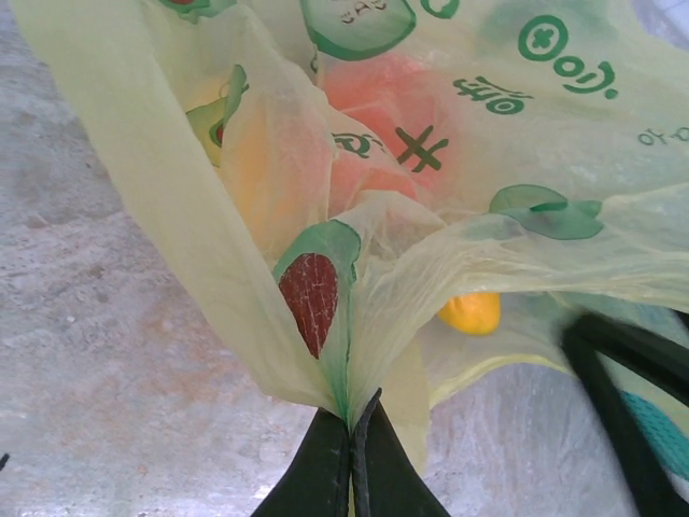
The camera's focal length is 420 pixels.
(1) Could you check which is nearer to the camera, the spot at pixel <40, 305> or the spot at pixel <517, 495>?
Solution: spot at pixel <40, 305>
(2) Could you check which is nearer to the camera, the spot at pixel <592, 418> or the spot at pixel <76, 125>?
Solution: spot at pixel <76, 125>
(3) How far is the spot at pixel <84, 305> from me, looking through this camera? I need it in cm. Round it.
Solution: 21
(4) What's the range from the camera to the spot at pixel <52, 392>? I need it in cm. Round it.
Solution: 20
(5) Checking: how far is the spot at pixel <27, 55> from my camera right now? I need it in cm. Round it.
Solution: 20
